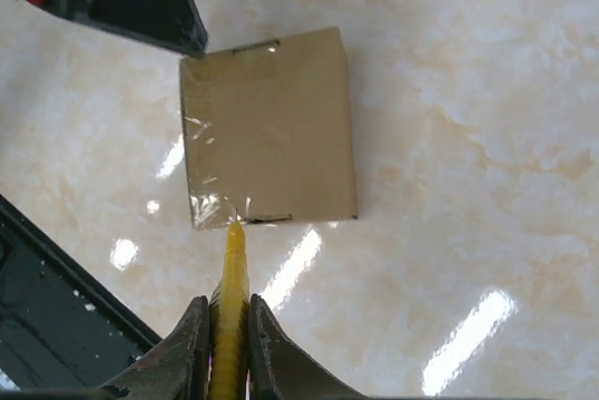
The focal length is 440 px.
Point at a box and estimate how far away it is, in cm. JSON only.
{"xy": [267, 104], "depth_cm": 26.4}
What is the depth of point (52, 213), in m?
0.39
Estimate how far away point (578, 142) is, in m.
0.27
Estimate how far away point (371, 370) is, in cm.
31.4
